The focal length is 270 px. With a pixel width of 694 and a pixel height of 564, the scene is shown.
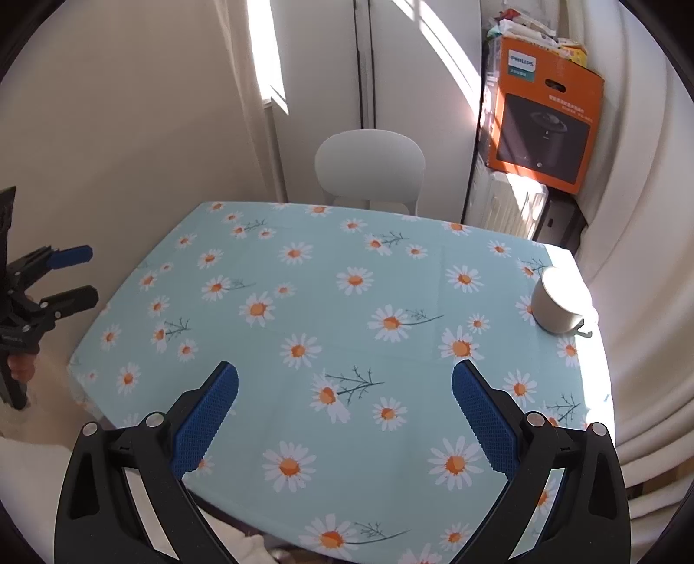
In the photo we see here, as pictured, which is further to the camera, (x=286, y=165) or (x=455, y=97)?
(x=286, y=165)

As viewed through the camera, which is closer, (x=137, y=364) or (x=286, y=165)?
(x=137, y=364)

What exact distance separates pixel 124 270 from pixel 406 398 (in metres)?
0.652

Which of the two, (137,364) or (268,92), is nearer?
(137,364)

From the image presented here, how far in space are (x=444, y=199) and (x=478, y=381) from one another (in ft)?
4.396

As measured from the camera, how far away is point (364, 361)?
0.333 m

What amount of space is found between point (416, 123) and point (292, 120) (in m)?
0.615

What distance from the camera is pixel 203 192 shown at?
0.700 metres

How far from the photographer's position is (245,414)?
0.948ft

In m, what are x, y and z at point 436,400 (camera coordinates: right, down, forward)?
(0.114, 0.133, 0.287)

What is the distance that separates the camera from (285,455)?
10.01 inches

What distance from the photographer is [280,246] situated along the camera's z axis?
1.661 ft

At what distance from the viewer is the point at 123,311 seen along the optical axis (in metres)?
0.417

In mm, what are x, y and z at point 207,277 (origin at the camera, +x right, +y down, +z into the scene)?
(-252, -24, 464)

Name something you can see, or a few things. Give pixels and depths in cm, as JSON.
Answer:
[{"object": "small white container", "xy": [558, 302], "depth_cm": 28.2}]

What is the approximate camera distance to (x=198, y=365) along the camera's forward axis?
0.338m

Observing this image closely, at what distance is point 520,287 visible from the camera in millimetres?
392

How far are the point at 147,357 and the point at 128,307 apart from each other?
6.43 inches
